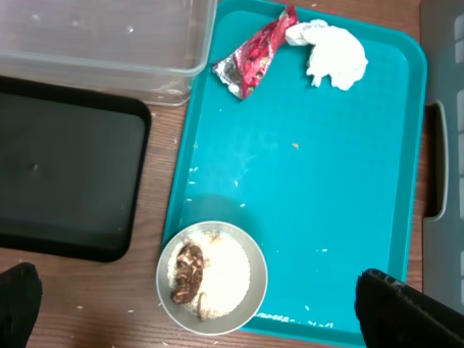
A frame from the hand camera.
What's the remaining forward stroke to the teal tray seen at (317, 196), in inches? Just the number. 11.4
Figure out the three-component gripper-frame offset to the white tissue seen at (338, 58). In inches, please. Just the number. Use signs: + is left and up and forward. (-6.7, 0.4, 13.9)
How far must I push the gripper forward so the fingertips line up with the black tray seen at (13, 168), in inches? Just the number. 11.0
